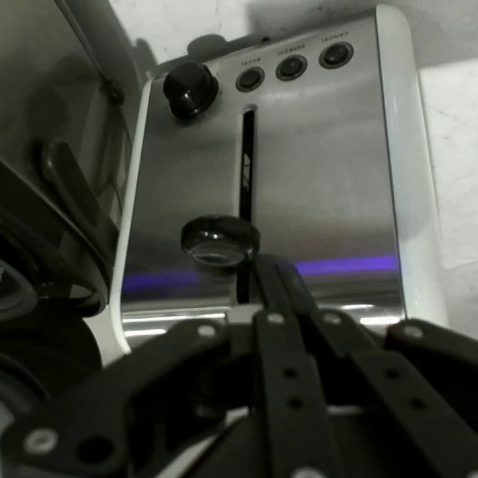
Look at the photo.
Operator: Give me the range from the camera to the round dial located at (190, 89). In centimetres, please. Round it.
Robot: 26 cm.
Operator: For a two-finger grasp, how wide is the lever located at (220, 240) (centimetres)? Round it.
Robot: 3 cm.
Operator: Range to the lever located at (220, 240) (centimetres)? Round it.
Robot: 20 cm.
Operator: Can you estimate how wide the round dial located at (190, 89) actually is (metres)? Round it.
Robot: 0.03 m.
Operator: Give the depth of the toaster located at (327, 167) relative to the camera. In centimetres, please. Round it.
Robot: 22 cm.
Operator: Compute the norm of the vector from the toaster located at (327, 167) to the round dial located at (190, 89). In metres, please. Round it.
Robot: 0.09 m.
